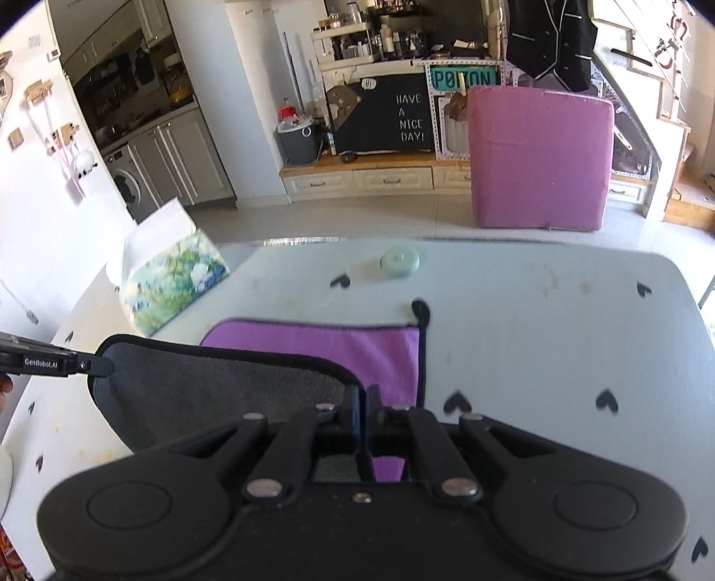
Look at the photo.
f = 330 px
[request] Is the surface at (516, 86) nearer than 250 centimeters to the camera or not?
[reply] Yep
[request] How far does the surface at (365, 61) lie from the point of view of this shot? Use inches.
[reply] Depth: 57.2 inches.
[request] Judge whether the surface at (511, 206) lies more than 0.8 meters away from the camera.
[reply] Yep
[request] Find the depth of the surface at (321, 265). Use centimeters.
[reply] Close to 47.3 centimeters.
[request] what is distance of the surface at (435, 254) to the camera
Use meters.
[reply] I'd say 0.445 meters.
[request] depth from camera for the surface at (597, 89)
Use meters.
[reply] Estimated at 1.089 meters.
